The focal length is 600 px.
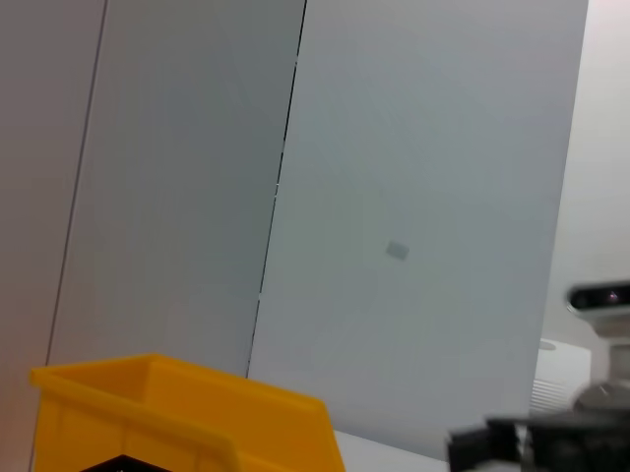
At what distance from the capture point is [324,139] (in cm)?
89.0

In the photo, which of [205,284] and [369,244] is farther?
[369,244]

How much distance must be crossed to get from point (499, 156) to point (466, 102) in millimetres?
88

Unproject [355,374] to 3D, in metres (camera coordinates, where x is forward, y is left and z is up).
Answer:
(0.858, -0.067, -0.194)

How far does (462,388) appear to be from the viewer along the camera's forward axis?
81.2cm

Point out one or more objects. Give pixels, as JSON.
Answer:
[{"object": "yellow bin", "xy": [188, 418]}]

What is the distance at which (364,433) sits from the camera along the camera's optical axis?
847 millimetres

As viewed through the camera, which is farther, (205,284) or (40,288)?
(205,284)

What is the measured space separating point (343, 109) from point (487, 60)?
0.209 meters

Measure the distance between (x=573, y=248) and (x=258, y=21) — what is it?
6.101 ft

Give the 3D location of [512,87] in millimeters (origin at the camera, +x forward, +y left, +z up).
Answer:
(811, -273, 204)

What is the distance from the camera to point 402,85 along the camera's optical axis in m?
0.857

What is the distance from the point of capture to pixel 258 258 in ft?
2.894

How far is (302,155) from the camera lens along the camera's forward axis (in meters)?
0.899

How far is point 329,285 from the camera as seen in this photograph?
87.8 cm

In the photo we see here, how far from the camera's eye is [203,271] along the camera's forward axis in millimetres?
748

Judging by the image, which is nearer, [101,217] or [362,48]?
[101,217]

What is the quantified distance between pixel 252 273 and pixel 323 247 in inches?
4.37
